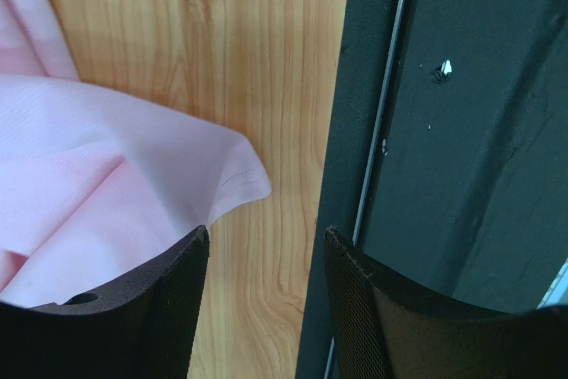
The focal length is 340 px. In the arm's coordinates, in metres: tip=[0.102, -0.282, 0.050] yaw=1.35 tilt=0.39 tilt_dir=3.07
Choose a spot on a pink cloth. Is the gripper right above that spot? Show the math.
Pink cloth: pixel (77, 174)
Spot straight below the gripper: (270, 190)
Error right in the image ~ -0.099 m
Error up in the image ~ 0.012 m
Image right, in the arm's axes = (cos(yaw), sin(yaw)) = (cos(1.35), sin(1.35)) = (0.219, 0.976)
Image up, in the arm's axes = (-sin(yaw), cos(yaw)) = (-0.976, 0.219)
Move = error right * image right + error up * image up = -0.099 * (0.219, 0.976) + 0.012 * (-0.976, 0.219) = (-0.033, -0.094) m
Goal = tip + move = (0.102, -0.282) + (-0.033, -0.094) = (0.069, -0.376) m
Distance to move = sqrt((-0.033)**2 + (-0.094)**2) = 0.100 m
Lined up (within 0.02 m)? 0.100 >= 0.02, so no
